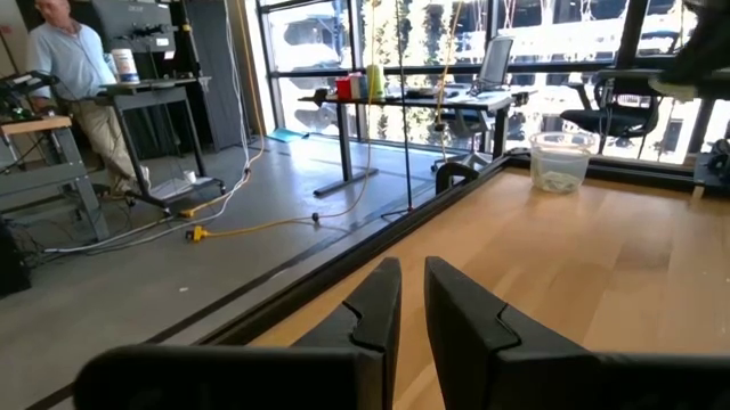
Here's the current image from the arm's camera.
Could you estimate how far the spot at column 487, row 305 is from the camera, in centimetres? Around 7.2 centimetres.
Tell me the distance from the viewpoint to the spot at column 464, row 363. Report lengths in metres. Around 0.069 metres.
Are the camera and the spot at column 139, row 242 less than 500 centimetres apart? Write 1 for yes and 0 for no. 1
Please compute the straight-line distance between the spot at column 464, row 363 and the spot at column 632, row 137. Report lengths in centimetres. Around 274.6 centimetres.
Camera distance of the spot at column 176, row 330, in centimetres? Around 157.7 centimetres.
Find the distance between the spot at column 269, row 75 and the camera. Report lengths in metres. Around 4.570 metres.
